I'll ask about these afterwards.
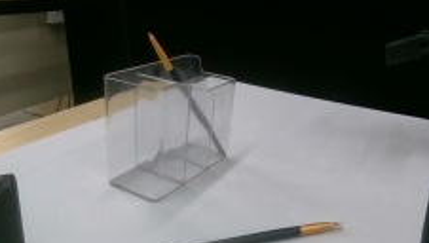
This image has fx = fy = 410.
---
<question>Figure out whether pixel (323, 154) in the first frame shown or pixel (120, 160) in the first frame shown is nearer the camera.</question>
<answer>pixel (120, 160) in the first frame shown</answer>
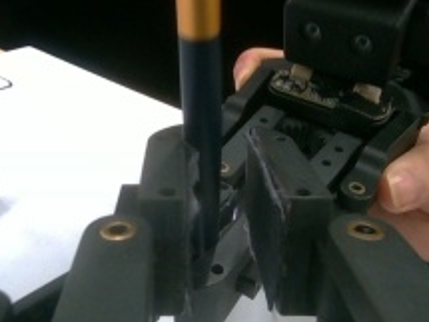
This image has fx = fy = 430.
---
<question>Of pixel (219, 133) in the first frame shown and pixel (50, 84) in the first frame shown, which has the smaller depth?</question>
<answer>pixel (219, 133) in the first frame shown</answer>
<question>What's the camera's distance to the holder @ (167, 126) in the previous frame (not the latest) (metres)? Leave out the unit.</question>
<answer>0.334</answer>
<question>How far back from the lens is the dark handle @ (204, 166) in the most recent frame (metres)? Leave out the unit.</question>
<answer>0.090</answer>
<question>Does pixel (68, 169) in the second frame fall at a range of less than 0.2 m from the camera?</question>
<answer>No</answer>
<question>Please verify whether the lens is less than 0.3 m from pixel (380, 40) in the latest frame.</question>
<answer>Yes</answer>
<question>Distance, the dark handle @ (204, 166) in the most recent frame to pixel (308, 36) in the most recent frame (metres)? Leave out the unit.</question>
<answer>0.090</answer>
